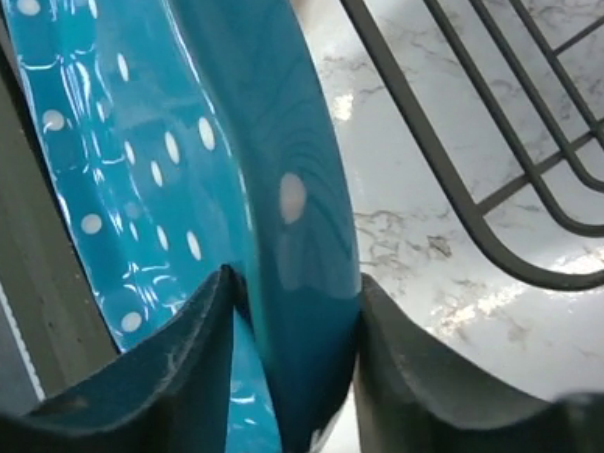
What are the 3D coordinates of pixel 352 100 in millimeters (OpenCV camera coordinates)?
(24, -61, 293)

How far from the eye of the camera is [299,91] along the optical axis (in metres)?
0.111

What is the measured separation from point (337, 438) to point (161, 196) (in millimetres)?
189

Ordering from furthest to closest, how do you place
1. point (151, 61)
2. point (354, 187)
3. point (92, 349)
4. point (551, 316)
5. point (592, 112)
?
point (92, 349) → point (354, 187) → point (551, 316) → point (592, 112) → point (151, 61)

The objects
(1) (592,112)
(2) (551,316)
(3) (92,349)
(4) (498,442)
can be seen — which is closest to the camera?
(4) (498,442)

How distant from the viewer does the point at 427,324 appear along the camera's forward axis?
288 millimetres

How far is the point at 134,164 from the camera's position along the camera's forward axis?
215 millimetres

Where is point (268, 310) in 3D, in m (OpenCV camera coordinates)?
(-0.006, 0.015, 0.110)

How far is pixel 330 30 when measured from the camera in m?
0.294

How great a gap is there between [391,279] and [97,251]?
136mm

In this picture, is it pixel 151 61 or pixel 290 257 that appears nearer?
pixel 290 257

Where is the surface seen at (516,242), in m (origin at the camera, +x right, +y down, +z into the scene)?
(0.090, 0.006, 0.256)

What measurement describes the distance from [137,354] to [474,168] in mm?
199

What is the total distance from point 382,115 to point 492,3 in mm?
68

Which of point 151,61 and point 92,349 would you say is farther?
point 92,349

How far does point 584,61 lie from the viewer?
0.229m

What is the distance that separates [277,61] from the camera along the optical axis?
0.109 metres

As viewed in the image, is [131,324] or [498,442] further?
[131,324]

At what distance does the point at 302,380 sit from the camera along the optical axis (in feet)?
0.381

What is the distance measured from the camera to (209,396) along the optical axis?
108 mm

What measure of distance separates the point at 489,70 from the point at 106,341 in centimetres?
33.0

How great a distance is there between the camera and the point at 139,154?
210 mm
